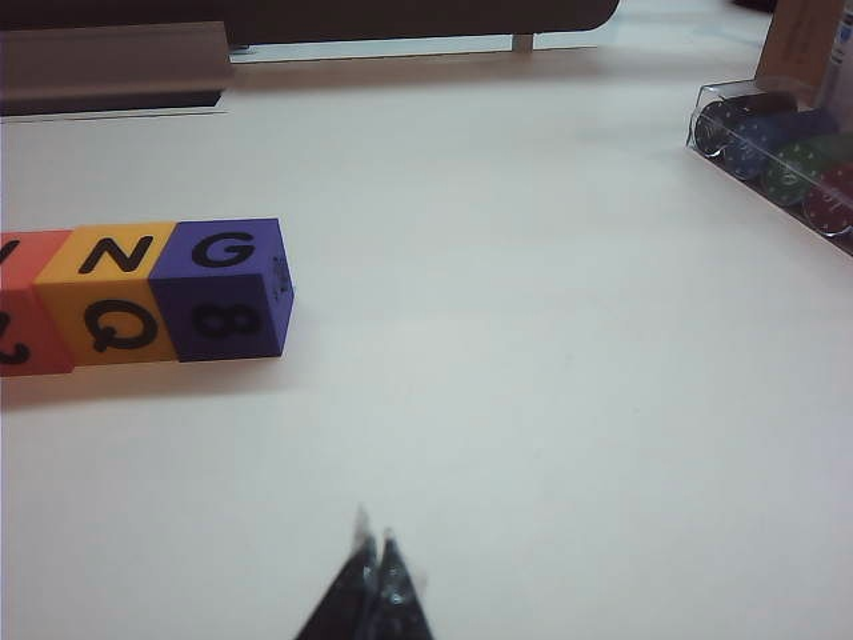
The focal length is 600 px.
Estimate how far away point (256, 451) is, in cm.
25.7
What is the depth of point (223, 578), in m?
0.213
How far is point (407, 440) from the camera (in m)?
0.259
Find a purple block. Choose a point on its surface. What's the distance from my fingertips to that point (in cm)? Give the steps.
Where the fingertips would meet: pixel (377, 554), depth ≈ 9.6 cm
Purple block: pixel (220, 274), depth ≈ 27.1 cm
Ahead = object depth - fingertip depth = 27.1 - 9.6 = 17.5 cm
Right of the fingertips ≈ -8.6 cm
Down from the fingertips ≈ -5.7 cm
Distance = √(ahead² + right² + down²) = √(17.5² + (-8.6)² + (-5.7)²) = 20.3 cm
